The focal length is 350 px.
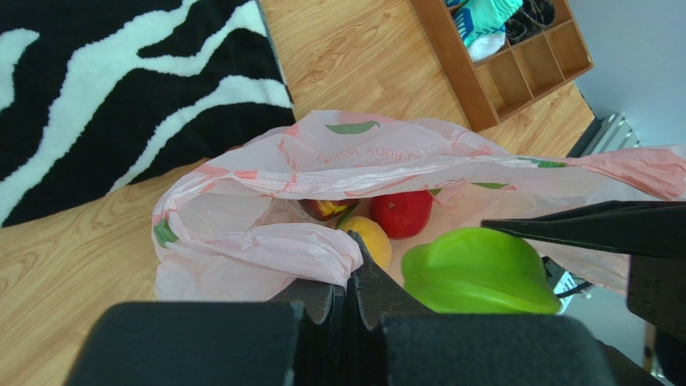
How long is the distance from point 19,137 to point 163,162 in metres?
0.114

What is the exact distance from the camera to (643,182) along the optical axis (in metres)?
0.176

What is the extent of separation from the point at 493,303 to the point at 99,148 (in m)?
0.342

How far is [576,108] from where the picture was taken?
631 mm

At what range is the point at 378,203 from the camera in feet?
1.230

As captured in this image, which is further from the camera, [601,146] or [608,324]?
[601,146]

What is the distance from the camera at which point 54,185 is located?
31.0cm

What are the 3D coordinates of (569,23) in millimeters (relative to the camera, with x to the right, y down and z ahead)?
(373, -290, 577)

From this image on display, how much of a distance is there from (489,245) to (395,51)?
393 millimetres

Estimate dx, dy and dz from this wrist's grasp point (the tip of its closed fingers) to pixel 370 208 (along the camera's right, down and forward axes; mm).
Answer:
(26, -5, 245)

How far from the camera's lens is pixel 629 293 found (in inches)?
7.35

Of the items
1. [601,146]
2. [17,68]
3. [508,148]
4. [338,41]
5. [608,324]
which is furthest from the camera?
[601,146]

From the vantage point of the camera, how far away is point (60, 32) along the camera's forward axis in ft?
1.010

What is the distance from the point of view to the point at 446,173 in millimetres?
183

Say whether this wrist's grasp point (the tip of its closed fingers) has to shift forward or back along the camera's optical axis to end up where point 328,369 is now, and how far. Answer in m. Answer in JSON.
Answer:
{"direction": "back", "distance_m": 0.092}

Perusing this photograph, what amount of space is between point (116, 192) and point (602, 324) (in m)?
0.751

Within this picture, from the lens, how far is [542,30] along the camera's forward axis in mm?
519

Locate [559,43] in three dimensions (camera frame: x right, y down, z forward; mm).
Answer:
(363, -263, 591)

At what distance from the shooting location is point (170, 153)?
0.337 metres

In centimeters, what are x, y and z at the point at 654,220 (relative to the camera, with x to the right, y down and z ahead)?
(12.1, 1.0, 13.5)

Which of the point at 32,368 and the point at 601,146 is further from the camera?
the point at 601,146

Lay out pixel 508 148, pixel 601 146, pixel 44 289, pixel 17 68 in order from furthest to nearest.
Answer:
pixel 601 146 → pixel 508 148 → pixel 44 289 → pixel 17 68

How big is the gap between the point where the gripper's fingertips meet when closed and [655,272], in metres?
0.152

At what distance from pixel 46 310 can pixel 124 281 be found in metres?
0.065

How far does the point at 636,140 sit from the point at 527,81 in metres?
0.318

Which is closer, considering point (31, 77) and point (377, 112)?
point (31, 77)

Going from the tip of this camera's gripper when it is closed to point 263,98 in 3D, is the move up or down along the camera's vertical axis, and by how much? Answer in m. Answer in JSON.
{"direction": "up", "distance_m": 0.124}
